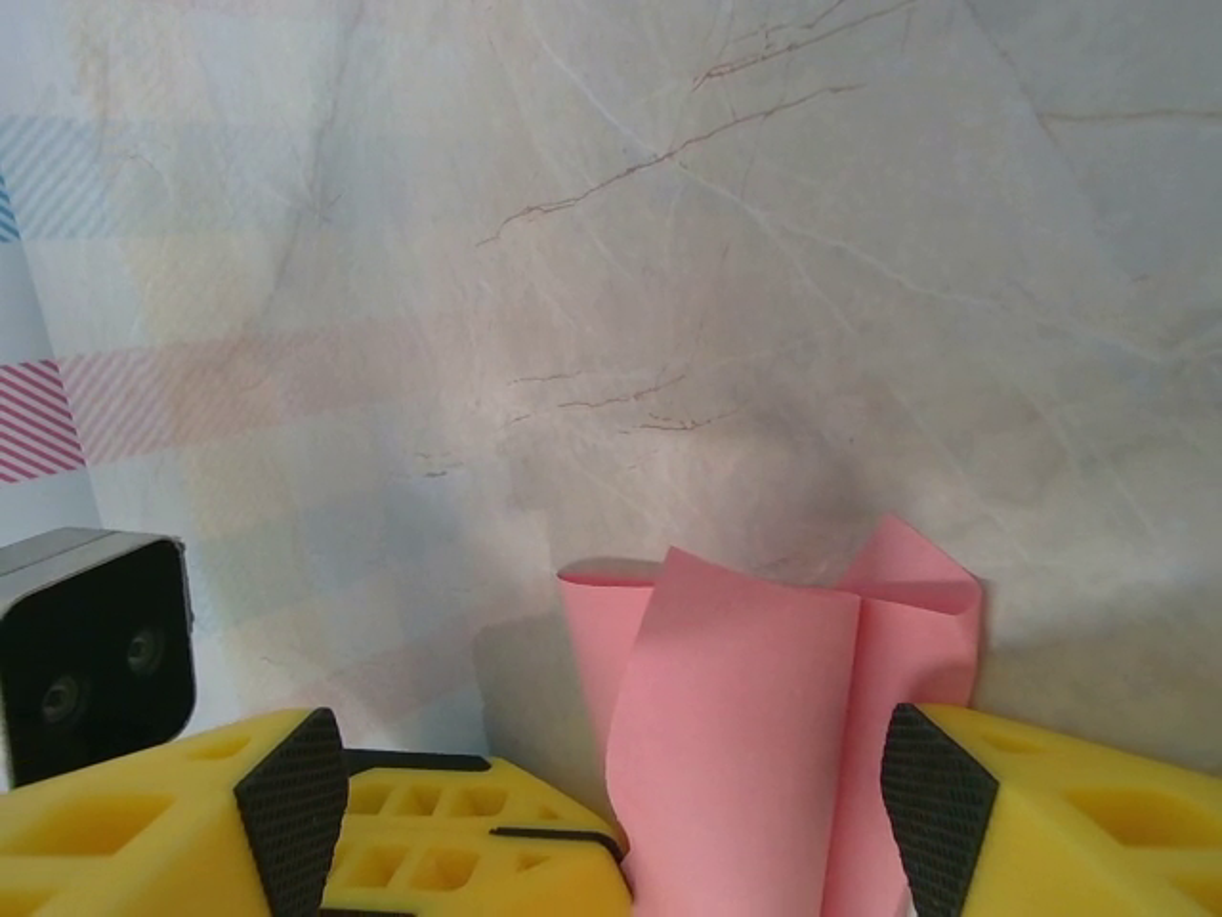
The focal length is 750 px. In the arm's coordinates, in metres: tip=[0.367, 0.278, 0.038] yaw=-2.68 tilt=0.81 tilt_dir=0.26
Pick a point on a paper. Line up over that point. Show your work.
Paper: pixel (739, 692)
Going straight down, the gripper lands at: (704, 684)
Offset right in the picture ≈ 0.004 m
Offset up in the picture ≈ -0.001 m
Picture right, in the arm's axes = (cos(yaw), sin(yaw)) = (cos(-2.68), sin(-2.68)) = (-0.895, -0.445)
Picture up, in the arm's axes = (-sin(yaw), cos(yaw)) = (0.445, -0.895)
Move = offset right × picture right + offset up × picture up = 0.004 × (-0.895, -0.445) + (-0.001) × (0.445, -0.895) = (-0.004, -0.001) m
New position = tip + move = (0.367, 0.278) + (-0.004, -0.001) = (0.363, 0.277) m
Length of the move = √((-0.004)² + (-0.001)²) = 0.004 m
Lined up already (within 0.02 m)? 0.004 < 0.02, so yes
